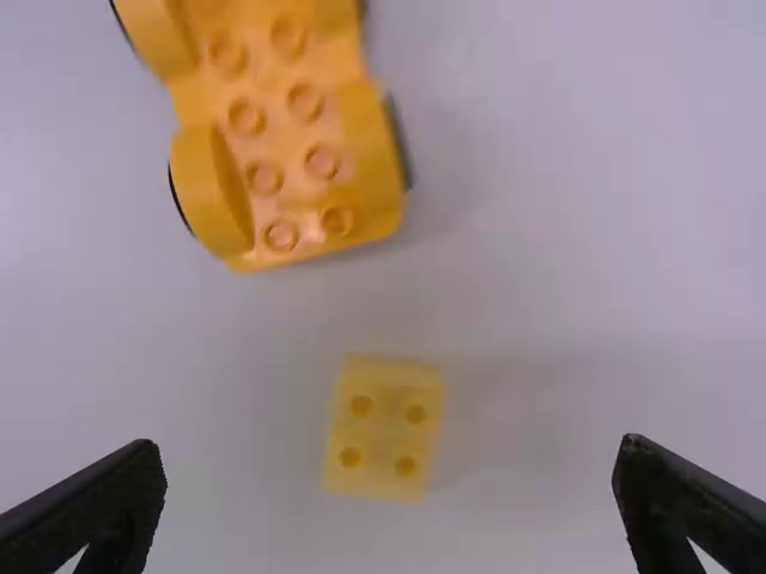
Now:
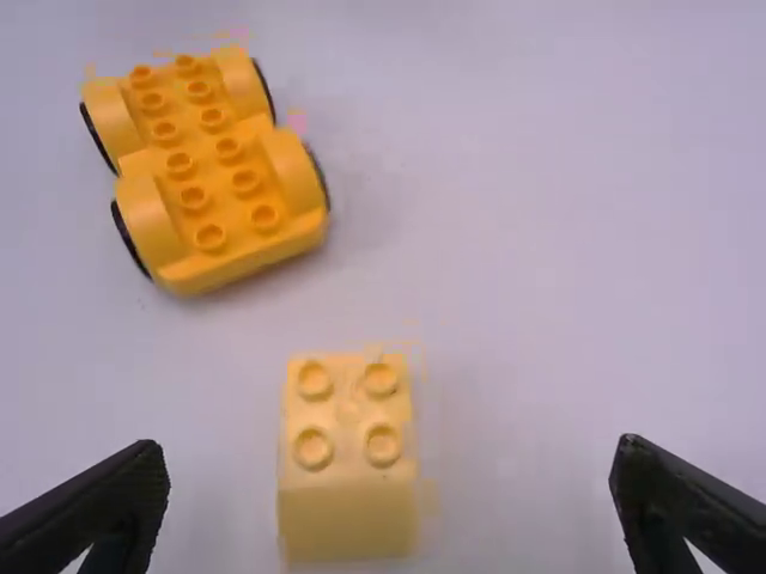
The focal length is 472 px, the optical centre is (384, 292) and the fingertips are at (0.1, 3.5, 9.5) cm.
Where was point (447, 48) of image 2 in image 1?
out of view
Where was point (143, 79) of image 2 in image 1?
out of view
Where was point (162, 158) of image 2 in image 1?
[221, 101]
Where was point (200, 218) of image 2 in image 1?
[266, 200]
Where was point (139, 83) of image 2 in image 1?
out of view
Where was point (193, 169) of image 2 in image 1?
[258, 127]
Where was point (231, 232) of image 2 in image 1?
[300, 227]
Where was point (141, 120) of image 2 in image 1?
[190, 24]
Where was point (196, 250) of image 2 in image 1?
[261, 243]
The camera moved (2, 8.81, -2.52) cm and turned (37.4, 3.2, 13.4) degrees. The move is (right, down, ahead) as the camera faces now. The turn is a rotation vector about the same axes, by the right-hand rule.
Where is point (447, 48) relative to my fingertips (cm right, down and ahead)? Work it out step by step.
Same point in image 1: out of view, so can't triangulate
Depth: about 22.2 cm
Right of the camera = (x - centre x) * depth / focal length = (447 - 384) * 22.2 / 472 = 3.0 cm
Down from the camera = (y - centre y) * depth / focal length = (48 - 292) * 22.2 / 472 = -11.5 cm
Offset = (right, down, depth) - fingertips = (3.0, -11.5, 22.2) - (0.1, 3.5, 9.5) = (2.9, -15.0, 12.7) cm
Would closing now pinch that exact spot? no
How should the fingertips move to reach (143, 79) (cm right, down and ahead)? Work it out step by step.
Same point in image 1: out of view, so can't triangulate
Depth: about 16.0 cm
Right of the camera: about -8.3 cm
Down from the camera: about -7.3 cm
Offset = (right, down, depth) - fingertips = (-8.3, -7.3, 16.0) - (0.1, 3.5, 9.5) = (-8.4, -10.8, 6.5) cm
Would closing now pinch that exact spot? no
